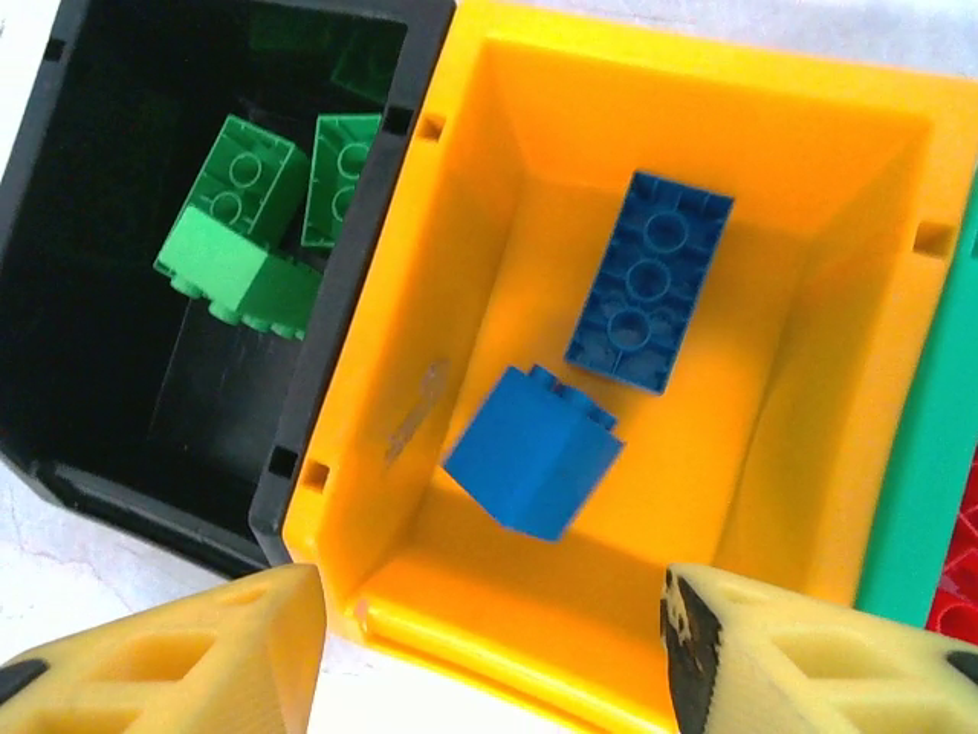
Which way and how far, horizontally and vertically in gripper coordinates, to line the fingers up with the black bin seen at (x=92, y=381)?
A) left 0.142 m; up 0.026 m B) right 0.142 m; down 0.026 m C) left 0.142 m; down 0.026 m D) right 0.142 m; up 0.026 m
C
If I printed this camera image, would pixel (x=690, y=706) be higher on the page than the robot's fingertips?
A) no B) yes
A
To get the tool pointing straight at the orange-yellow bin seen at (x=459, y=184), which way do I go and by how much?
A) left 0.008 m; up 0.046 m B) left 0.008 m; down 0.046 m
A
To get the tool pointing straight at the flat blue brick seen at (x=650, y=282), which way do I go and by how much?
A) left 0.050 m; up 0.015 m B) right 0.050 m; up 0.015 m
B
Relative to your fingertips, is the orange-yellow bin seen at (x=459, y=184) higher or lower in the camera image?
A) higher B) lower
A
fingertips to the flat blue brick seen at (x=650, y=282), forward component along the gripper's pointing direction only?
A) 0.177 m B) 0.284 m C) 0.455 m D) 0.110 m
D
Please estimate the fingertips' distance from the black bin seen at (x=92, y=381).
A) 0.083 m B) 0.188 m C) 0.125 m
B
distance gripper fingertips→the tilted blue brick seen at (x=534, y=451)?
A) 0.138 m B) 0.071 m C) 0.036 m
B
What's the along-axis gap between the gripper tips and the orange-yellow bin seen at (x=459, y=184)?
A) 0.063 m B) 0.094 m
B
